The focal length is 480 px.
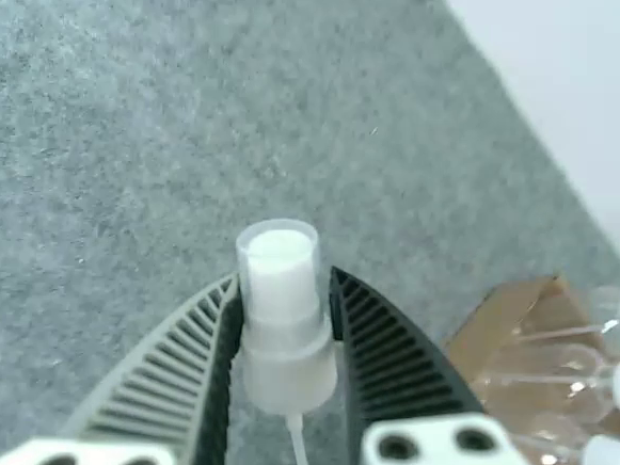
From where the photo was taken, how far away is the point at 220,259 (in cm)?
24.6

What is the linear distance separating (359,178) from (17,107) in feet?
0.588

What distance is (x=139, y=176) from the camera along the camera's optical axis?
9.51 inches

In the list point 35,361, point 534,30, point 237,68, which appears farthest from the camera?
point 534,30

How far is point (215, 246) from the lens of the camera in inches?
9.72

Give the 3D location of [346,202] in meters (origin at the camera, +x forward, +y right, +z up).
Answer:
(0.279, 0.021, 0.018)

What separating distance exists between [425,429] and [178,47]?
0.245 m

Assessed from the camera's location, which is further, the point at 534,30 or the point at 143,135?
the point at 534,30

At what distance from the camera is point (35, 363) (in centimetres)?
20.9

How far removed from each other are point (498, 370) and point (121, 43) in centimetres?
27.5

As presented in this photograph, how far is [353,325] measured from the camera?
0.109 m

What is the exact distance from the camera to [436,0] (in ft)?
1.133

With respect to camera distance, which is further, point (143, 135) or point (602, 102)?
point (602, 102)

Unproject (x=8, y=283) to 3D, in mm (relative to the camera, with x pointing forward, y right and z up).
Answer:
(212, -132, -22)

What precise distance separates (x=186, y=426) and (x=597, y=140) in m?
0.418

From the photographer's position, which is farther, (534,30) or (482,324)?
(534,30)

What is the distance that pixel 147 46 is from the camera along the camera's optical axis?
258 millimetres

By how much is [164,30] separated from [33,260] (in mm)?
138

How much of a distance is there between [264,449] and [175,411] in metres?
0.166

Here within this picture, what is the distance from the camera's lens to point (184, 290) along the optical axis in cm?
23.7

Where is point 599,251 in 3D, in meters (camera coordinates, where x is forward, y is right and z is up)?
(0.384, 0.230, -0.015)

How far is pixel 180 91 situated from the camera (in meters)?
0.259

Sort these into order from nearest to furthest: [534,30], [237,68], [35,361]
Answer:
[35,361] < [237,68] < [534,30]
